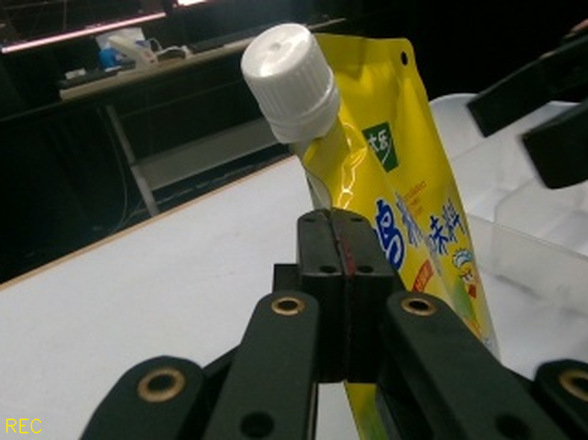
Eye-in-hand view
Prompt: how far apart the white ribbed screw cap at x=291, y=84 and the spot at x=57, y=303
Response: About 15.5 in.

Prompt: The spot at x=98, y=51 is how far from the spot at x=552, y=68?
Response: 59.3 in or so.

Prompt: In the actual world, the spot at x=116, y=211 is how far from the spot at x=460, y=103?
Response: The distance is about 64.5 in.

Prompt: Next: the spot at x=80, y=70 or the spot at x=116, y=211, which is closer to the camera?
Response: Going with the spot at x=80, y=70.

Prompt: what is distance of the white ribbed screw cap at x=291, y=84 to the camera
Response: Close to 4.3 in.

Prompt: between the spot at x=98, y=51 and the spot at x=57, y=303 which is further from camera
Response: The spot at x=98, y=51 lies farther out.

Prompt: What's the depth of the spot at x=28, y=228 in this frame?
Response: Somewhere near 64.7 in.

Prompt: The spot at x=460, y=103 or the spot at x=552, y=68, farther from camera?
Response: The spot at x=460, y=103 is further away.

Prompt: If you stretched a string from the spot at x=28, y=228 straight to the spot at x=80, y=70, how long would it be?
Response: Approximately 28.2 in.

